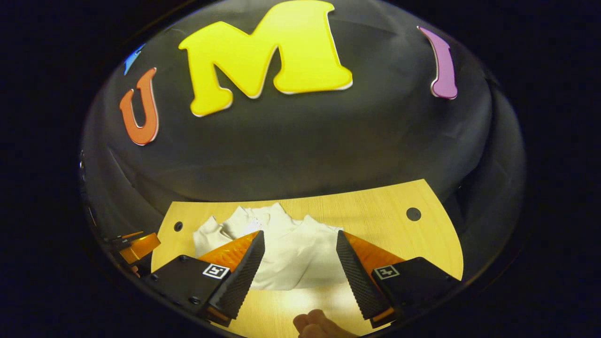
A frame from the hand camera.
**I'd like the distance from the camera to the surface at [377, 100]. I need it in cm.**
25.6

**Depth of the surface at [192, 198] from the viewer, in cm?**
50.6

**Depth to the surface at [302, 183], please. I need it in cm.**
45.1

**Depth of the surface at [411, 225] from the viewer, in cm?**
33.5

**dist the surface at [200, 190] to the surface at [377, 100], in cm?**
63.4

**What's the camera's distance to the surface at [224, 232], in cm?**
38.9

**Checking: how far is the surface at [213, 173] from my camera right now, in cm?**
40.9

